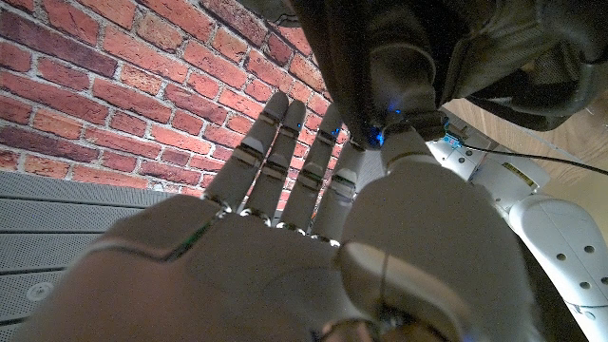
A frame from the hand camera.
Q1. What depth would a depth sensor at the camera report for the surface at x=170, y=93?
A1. about 64.3 cm

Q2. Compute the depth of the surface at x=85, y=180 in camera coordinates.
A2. about 67.7 cm

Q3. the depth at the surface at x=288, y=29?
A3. about 67.4 cm

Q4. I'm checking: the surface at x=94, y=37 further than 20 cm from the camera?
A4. yes

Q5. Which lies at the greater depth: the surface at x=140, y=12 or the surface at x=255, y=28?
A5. the surface at x=255, y=28

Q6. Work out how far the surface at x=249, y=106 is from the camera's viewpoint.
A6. about 76.6 cm

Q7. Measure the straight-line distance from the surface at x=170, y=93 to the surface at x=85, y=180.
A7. about 38.7 cm

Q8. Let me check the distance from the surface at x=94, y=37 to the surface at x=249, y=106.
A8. about 40.2 cm

